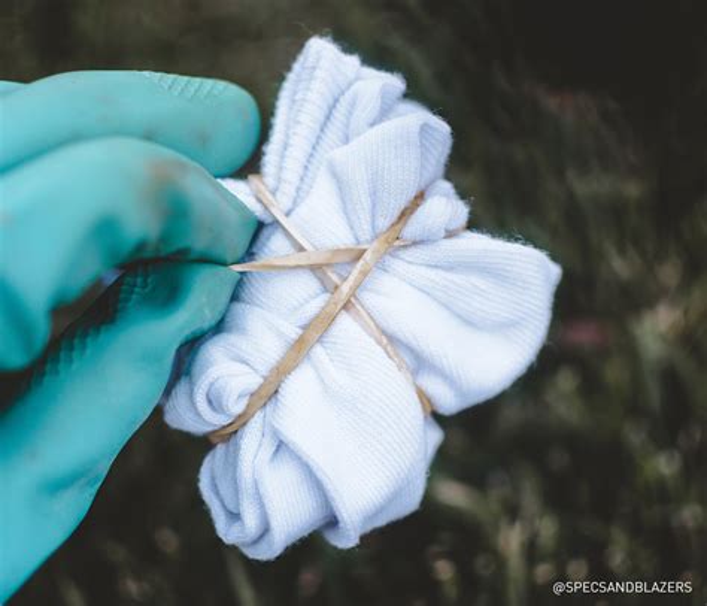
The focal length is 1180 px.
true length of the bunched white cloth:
5 inches.
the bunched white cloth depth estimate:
11 inches.
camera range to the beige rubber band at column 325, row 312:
11 inches.
